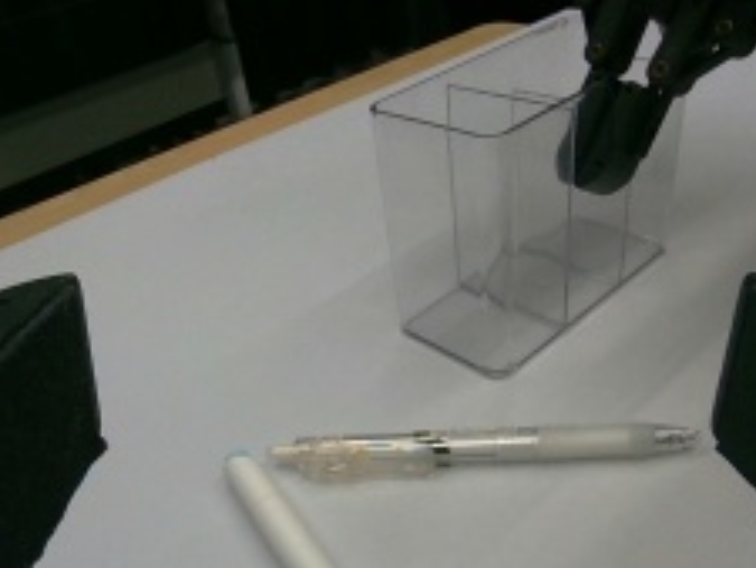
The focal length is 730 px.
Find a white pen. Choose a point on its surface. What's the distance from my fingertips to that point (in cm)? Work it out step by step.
Where the fingertips would meet: at (421, 356), depth ~ 11.2 cm
White pen: at (334, 458), depth ~ 26.9 cm
Ahead = object depth - fingertip depth = 26.9 - 11.2 = 15.7 cm
Right of the fingertips ~ -1.8 cm
Down from the fingertips ~ 4.0 cm
Total distance = sqrt(ahead**2 + right**2 + down**2) = sqrt(15.7**2 + (-1.8)**2 + 4.0**2) = 16.3 cm
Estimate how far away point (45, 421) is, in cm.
8.5
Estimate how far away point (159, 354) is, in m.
0.341
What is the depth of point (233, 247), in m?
0.415
